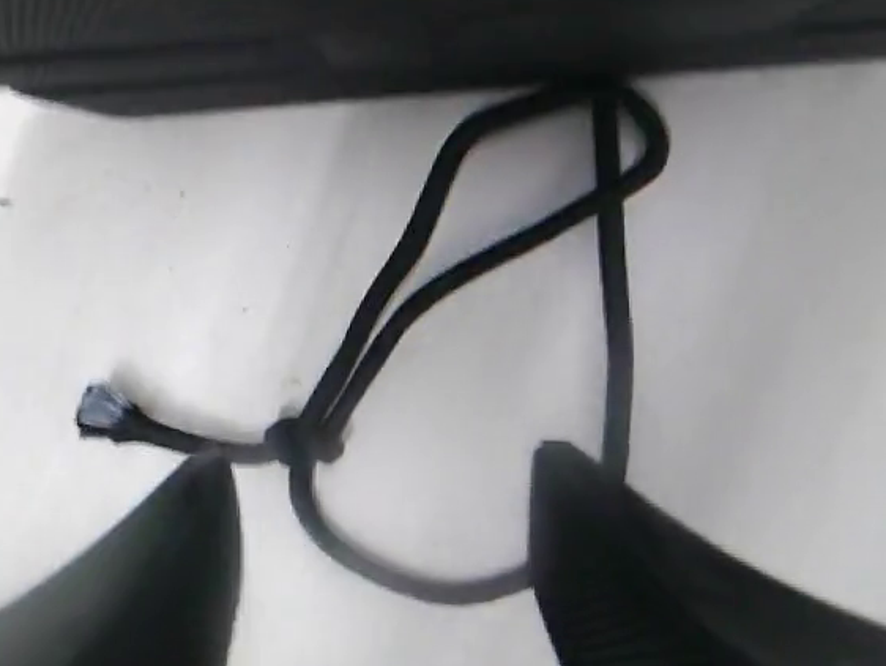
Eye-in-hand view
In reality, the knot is 14 mm wide.
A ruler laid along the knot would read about 23 mm.
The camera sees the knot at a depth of 256 mm.
